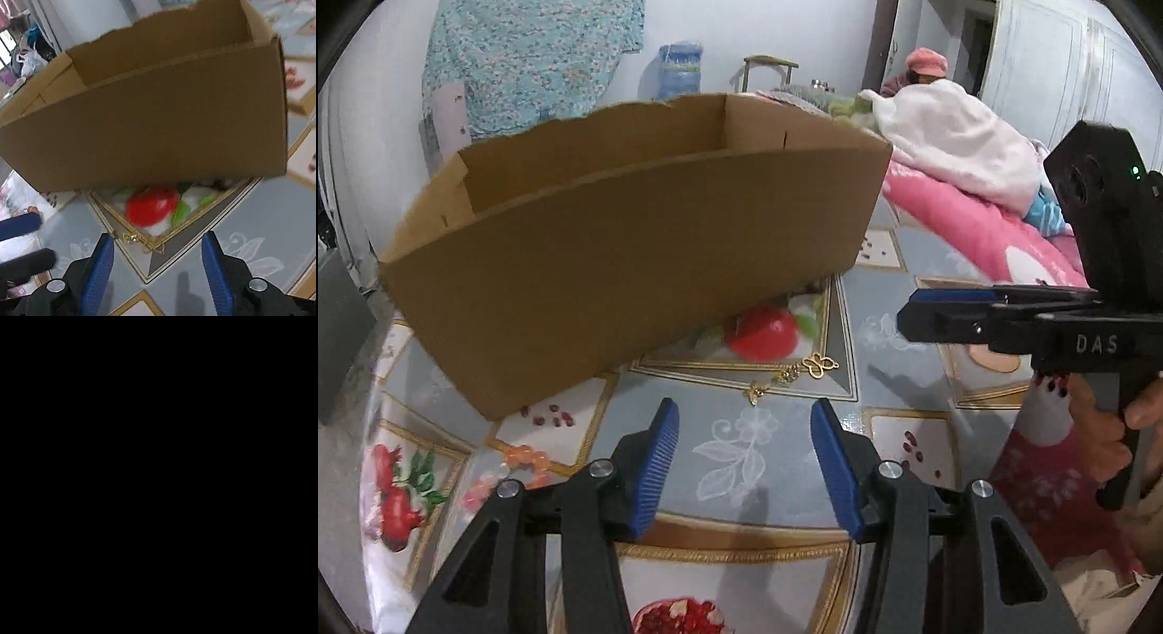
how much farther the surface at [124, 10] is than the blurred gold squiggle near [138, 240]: 163.3 cm
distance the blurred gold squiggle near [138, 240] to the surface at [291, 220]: 11.9 cm
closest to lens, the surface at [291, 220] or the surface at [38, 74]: the surface at [291, 220]
